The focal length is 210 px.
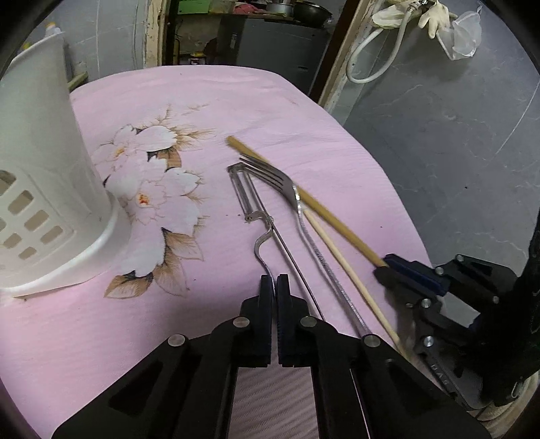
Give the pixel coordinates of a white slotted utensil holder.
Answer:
[51,162]

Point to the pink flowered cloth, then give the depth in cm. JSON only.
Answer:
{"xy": [143, 324], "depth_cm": 9.2}

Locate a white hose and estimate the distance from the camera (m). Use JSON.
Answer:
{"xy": [371, 78], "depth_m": 0.575}

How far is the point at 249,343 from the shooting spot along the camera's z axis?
7.1cm

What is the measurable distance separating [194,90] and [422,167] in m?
0.712

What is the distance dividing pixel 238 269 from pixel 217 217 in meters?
0.041

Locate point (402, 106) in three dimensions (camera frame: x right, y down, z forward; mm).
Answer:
(484, -449, 551)

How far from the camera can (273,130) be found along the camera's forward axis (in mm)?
211

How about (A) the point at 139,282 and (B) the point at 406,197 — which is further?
(B) the point at 406,197

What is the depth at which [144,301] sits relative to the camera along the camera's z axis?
99mm

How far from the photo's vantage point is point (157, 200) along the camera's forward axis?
135 millimetres

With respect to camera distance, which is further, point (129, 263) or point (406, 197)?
point (406, 197)

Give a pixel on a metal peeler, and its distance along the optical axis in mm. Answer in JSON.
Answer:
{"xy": [244, 189], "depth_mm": 160}

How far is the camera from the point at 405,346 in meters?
0.115

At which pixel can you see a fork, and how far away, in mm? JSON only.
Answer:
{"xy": [287, 184], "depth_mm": 164}

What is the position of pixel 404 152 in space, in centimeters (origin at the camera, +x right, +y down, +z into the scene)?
(49.2, -27.9, 61.2)

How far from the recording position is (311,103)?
282mm

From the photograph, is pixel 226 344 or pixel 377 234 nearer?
pixel 226 344

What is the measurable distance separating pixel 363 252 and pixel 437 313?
78mm

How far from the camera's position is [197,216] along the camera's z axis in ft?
0.458

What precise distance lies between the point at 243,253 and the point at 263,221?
2.9 cm

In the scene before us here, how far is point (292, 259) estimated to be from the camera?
0.449 ft

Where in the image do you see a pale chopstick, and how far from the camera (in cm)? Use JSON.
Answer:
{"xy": [351, 274], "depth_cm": 13.9}
